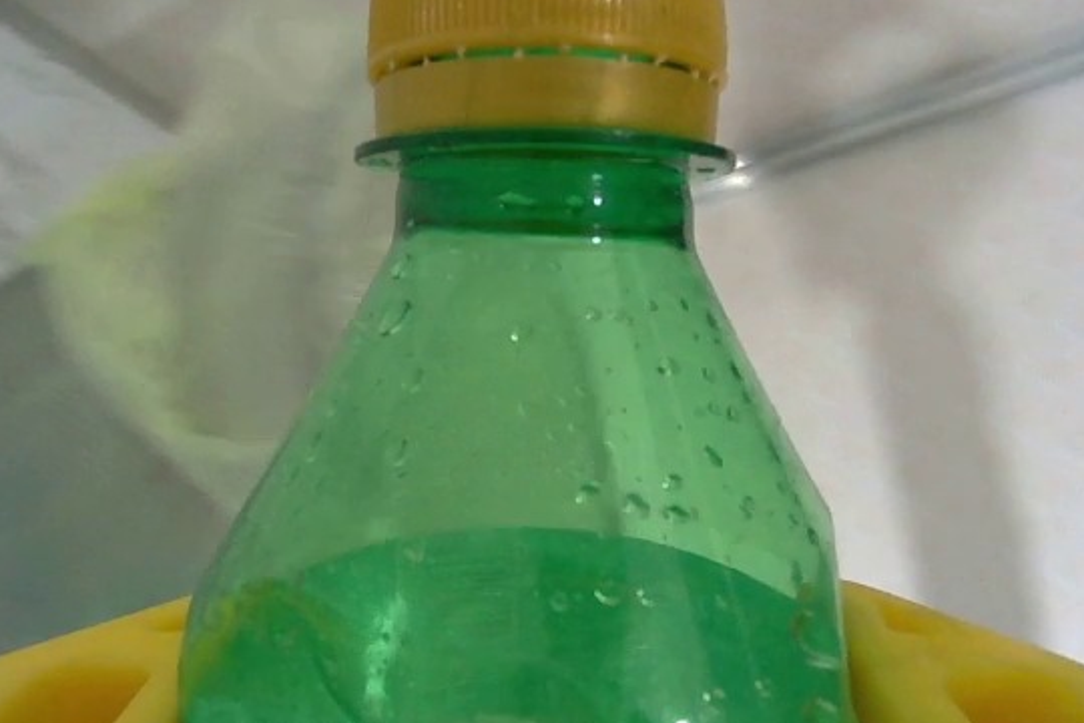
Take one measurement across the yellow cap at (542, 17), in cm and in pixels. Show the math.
Physical span ≈ 3.5 cm
Edge pixels: (372, 15), (723, 21)
Span in pixels = √((723 − 372)² + (21 − 15)²) = 351 px
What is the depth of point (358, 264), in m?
0.191
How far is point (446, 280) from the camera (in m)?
0.073
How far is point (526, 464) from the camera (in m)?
0.065
